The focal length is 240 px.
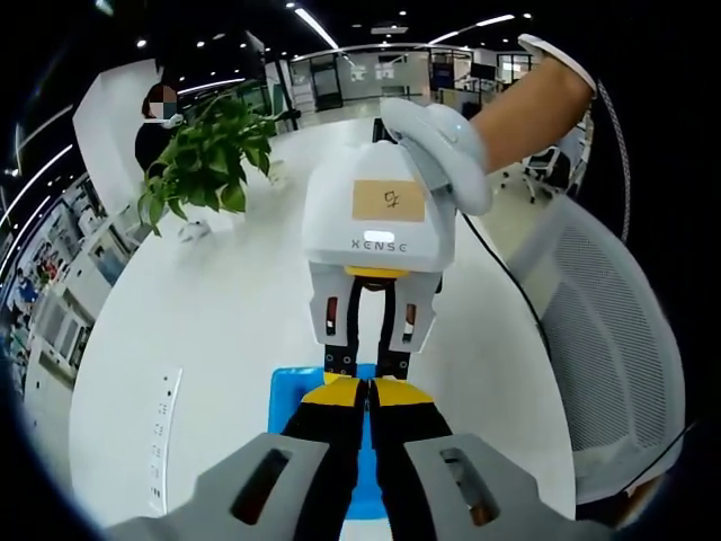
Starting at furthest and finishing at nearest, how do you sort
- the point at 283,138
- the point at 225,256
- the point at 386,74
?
1. the point at 386,74
2. the point at 283,138
3. the point at 225,256

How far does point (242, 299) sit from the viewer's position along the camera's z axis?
1.271ft

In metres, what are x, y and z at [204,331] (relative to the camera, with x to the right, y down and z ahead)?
(-0.287, 0.108, 0.344)

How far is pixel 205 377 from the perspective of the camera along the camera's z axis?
0.926 ft

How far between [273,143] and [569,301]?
153.1 cm

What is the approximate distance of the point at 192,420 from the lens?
22.9cm

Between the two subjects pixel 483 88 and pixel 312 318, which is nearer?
pixel 312 318

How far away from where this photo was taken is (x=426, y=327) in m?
0.149

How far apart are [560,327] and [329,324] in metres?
0.357

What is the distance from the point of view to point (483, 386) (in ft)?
0.793

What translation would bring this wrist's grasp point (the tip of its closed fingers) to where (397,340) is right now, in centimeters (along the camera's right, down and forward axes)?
(1.7, -1.3, 3.6)

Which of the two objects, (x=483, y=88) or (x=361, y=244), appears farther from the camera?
(x=483, y=88)

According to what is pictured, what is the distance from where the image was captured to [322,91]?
4.696 metres

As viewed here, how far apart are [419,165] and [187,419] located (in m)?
0.418

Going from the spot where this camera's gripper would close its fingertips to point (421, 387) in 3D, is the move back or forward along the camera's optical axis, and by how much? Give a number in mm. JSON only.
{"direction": "forward", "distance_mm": 141}

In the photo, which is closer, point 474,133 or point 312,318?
point 474,133

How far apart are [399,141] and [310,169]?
2.509 feet

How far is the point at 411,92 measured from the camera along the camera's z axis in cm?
461.6

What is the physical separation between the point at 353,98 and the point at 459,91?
8.733 feet

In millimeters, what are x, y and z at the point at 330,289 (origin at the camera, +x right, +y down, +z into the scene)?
(-23, 12, 153)

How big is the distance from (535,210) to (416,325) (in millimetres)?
2218

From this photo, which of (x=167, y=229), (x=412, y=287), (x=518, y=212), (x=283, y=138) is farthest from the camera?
(x=518, y=212)

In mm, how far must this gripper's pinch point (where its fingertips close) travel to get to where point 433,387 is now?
178

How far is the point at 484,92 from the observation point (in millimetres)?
3387

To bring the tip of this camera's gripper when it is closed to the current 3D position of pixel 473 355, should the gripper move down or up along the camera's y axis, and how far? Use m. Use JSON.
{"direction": "down", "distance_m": 0.051}

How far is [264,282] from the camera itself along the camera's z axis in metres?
0.410

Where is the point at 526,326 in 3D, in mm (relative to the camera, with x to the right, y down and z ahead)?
(234, 80, 283)
